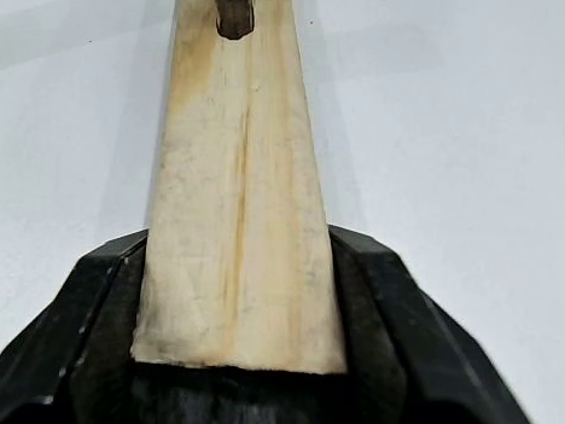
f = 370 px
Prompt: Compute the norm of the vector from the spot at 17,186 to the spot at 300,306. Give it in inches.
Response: 4.0

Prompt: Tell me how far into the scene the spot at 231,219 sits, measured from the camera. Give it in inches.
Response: 3.2

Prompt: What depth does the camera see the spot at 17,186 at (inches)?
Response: 4.4

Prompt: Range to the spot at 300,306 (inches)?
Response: 2.9

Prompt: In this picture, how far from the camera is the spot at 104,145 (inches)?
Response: 4.7

